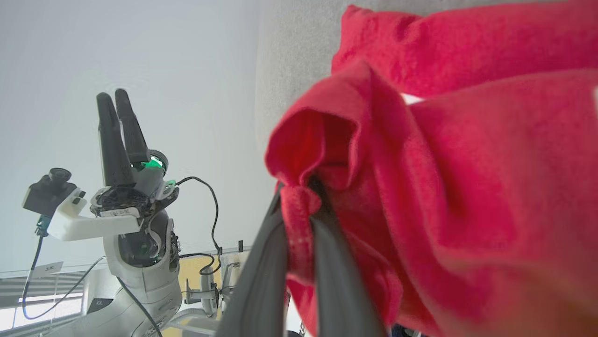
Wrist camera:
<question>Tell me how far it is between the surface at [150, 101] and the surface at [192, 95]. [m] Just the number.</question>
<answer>0.111</answer>
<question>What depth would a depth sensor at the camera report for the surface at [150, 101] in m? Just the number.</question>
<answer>0.599</answer>
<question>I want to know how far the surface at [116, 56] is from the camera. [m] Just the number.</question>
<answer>0.537</answer>
